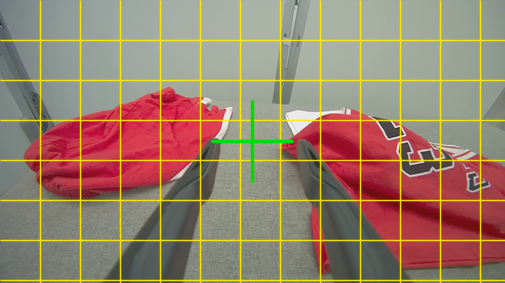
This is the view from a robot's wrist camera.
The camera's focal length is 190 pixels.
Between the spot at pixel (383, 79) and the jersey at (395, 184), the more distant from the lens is the spot at pixel (383, 79).
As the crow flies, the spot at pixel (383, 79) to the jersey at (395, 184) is 71 cm.
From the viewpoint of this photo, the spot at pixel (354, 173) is 23 cm away.
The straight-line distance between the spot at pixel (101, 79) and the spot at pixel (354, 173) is 94 cm.
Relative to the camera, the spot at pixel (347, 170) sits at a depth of 23 cm.
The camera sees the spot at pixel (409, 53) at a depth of 71 cm.
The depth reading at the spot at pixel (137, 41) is 68 cm.
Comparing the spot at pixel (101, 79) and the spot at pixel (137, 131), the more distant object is the spot at pixel (101, 79).
